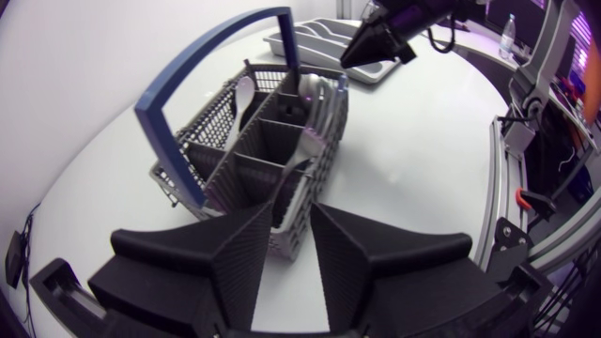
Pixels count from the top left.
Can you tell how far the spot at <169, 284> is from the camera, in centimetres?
Approximately 3.4 centimetres.

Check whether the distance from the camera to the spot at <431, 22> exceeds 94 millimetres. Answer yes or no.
Yes.

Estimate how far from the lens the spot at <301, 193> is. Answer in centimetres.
Approximately 18.8 centimetres.

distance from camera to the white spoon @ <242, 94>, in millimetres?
Approximately 264 millimetres.

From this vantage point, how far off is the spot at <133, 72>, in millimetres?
Approximately 502 millimetres.

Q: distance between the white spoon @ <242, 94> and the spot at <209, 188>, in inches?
Approximately 5.2 inches.

